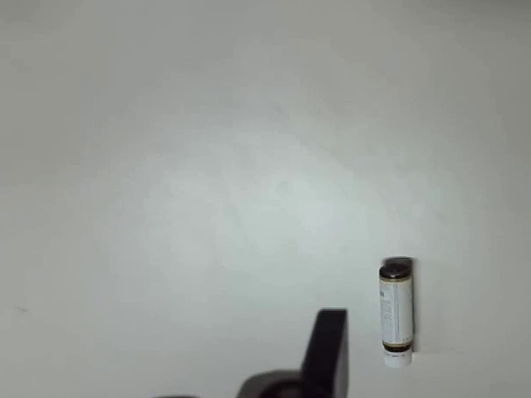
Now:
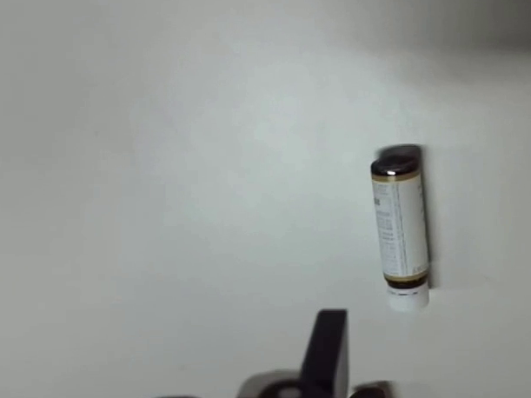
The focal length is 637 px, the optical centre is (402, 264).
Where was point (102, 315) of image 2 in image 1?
[175, 362]
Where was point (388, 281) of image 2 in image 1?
[385, 346]
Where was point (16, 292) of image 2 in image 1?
[115, 342]
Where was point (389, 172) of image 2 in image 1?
[391, 275]
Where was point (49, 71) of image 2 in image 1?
[168, 196]
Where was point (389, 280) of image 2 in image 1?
[386, 345]
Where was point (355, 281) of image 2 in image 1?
[361, 346]
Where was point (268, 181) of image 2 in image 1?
[308, 275]
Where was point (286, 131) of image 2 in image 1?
[324, 244]
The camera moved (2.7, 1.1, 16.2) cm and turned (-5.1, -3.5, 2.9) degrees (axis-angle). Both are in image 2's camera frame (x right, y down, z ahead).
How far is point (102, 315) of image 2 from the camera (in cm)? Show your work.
In image 1: (175, 362)
Lens distortion: small
Without the rotation = (175, 362) rotated by (5.1, 3.5, -2.9) degrees = (224, 313)
Shift in x = 224 − 102 = 122 px
Pixels from centre = 224 − 402 = -178 px
Depth = (focal length × move right − pixels from centre × move ahead) / shift = (637 × 2.7 − (-178) × 16.2) / 122 = (1719.9 − (-2883.6)) / 122 = 4603.5 / 122 = 37.7 cm
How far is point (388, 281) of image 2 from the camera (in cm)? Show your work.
In image 1: (385, 346)
Lens distortion: small
Without the rotation = (385, 346) rotated by (5.1, 3.5, -2.9) degrees = (427, 289)
Shift in x = 427 − 388 = 39 px
Pixels from centre = 427 − 402 = 25 px
Depth = (focal length × move right − pixels from centre × move ahead) / shift = (637 × 2.7 − 25 × 16.2) / 39 = (1719.9 − 405) / 39 = 1314.9 / 39 = 33.7 cm
